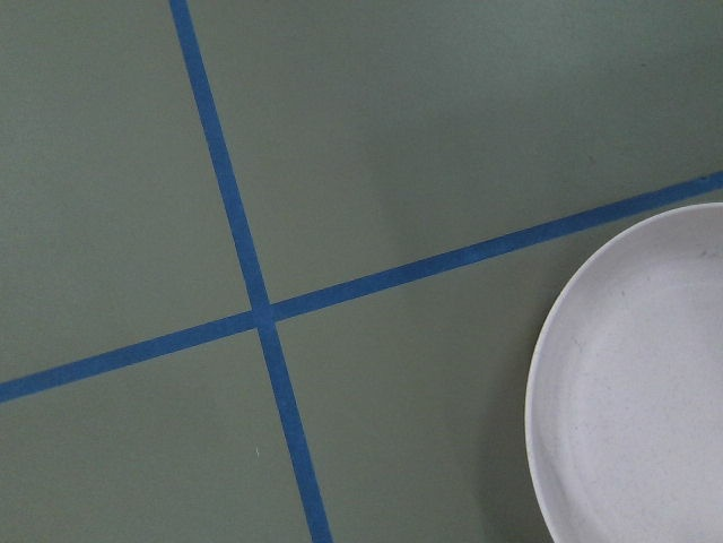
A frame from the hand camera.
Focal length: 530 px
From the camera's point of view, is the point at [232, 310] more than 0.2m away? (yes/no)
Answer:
Yes
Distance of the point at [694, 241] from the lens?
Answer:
~0.281m
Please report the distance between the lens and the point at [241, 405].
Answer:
~0.278m
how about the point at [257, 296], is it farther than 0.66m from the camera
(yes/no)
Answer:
No
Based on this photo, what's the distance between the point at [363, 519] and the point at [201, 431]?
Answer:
~0.095m
